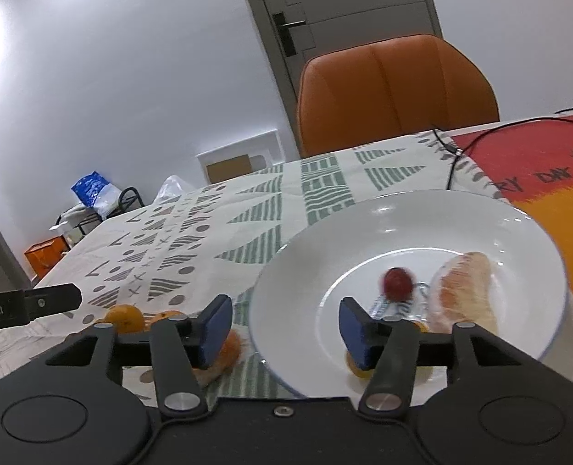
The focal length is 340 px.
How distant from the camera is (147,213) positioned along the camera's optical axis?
58.6cm

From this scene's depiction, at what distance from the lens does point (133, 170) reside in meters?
1.89

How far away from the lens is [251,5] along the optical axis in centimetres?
140.3

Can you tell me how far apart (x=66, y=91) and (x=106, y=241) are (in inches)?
69.17

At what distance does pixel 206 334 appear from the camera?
100 millimetres

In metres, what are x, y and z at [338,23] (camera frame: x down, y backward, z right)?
(-1.008, -1.420, 0.255)

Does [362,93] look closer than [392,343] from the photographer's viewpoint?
No

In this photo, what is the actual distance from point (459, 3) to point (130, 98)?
1.73 metres

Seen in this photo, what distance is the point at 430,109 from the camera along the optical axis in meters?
0.72

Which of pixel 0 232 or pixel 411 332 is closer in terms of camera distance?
pixel 411 332

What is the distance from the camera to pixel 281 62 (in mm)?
1544

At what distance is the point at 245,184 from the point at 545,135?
1.572 ft

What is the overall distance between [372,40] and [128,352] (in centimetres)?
173.5

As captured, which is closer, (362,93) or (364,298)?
(364,298)

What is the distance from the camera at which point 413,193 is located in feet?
0.91

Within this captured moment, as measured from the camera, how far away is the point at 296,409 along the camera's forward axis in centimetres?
5.7

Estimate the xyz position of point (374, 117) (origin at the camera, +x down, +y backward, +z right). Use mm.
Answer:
(-264, -739, 203)

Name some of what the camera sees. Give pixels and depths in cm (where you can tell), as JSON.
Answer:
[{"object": "small orange fruit", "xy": [355, 369]}, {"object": "red fruit", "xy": [397, 281], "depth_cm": 22.0}, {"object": "white ceramic plate", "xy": [503, 220], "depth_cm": 21.6}]
